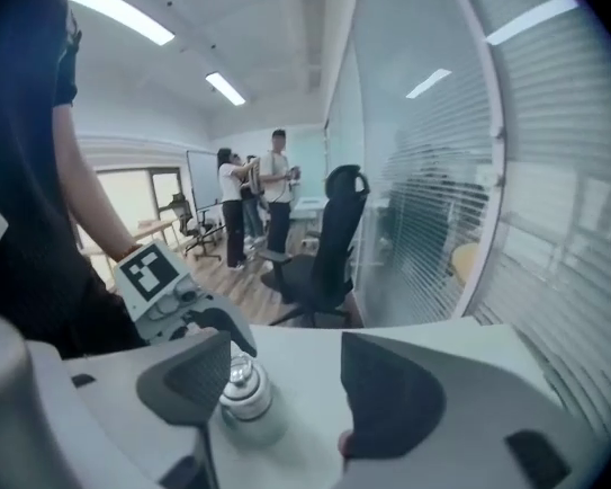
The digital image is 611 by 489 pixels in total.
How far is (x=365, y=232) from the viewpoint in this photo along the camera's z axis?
54.90 inches

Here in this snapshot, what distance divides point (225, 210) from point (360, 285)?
1865 millimetres

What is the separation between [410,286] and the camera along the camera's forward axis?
72.3cm

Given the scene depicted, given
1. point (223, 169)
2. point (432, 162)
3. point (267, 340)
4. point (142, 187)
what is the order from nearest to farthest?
point (267, 340) < point (432, 162) < point (223, 169) < point (142, 187)

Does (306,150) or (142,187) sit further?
(306,150)

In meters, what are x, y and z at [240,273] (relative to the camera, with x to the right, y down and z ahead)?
(-0.884, 0.392, 2.178)

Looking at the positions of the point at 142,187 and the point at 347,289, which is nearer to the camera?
the point at 347,289

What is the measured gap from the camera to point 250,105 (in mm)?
3569

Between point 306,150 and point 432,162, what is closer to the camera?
point 432,162

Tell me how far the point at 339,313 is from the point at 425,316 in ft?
2.552

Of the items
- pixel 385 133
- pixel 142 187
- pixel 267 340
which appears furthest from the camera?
pixel 142 187

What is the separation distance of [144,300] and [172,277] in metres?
0.042

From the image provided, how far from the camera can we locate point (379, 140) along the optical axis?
3.076 ft

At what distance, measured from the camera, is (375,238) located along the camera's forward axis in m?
1.189

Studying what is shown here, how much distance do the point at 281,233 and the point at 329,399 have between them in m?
2.129

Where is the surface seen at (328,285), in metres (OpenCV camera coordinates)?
(0.130, 0.233, 0.951)

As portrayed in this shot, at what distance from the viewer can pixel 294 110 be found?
3628 millimetres

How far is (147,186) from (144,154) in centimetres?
68.5

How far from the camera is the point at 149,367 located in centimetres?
4.1

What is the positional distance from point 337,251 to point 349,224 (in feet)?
0.492

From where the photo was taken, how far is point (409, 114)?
58.0 centimetres

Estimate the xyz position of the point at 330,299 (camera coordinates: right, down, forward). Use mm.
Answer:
(153, 328, 998)

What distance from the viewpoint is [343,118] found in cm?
178.1
